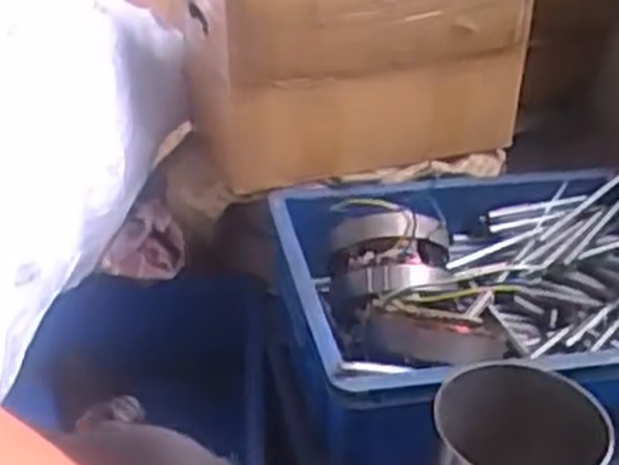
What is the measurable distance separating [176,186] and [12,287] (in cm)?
32.7

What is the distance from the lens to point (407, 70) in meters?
0.99

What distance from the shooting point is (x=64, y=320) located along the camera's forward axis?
1.02 metres

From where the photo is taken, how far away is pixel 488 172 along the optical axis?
3.545 ft

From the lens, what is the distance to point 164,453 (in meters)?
0.39

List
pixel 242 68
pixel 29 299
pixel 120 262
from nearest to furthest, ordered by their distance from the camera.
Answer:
pixel 29 299, pixel 242 68, pixel 120 262

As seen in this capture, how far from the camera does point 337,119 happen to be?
990mm

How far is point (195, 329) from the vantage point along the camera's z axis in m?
1.00

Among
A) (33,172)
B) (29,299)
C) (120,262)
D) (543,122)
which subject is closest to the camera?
(29,299)

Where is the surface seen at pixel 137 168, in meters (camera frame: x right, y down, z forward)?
(-0.178, -0.065, 1.010)

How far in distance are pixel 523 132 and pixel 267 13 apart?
3.308ft

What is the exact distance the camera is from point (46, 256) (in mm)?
785

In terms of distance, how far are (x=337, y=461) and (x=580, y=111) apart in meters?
1.10

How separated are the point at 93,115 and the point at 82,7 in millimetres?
174

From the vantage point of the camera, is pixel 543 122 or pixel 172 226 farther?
pixel 543 122

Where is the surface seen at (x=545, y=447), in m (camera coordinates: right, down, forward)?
(0.177, 0.161, 0.722)

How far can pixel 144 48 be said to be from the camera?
105.4cm

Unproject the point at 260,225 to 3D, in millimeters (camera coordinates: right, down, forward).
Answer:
(-54, -7, 1061)

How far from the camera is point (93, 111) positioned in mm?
933

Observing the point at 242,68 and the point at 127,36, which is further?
the point at 127,36

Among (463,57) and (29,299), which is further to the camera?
(463,57)

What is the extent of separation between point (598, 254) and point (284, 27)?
0.40m

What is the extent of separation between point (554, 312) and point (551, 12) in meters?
0.75
